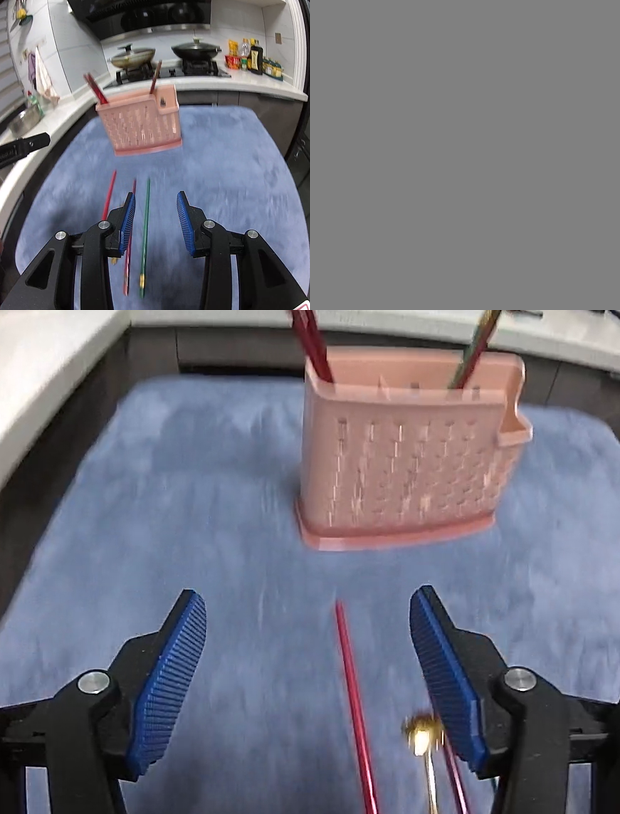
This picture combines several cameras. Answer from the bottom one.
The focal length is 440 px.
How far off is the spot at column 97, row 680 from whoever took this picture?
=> Around 79 mm
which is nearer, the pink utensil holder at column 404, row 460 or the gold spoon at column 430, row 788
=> The gold spoon
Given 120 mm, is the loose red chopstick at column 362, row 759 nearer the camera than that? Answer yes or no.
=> No
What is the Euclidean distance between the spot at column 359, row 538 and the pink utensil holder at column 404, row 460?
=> Around 85 mm
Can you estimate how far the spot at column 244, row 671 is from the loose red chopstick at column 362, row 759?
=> Around 99 mm
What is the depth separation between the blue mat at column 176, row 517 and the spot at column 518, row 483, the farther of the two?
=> Around 61 mm
